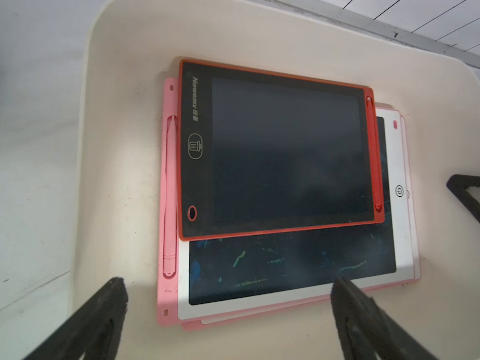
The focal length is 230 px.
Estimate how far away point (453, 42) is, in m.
0.36
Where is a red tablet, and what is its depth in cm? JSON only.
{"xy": [278, 155], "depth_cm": 21.4}
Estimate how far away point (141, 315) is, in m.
0.17
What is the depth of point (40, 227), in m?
0.17
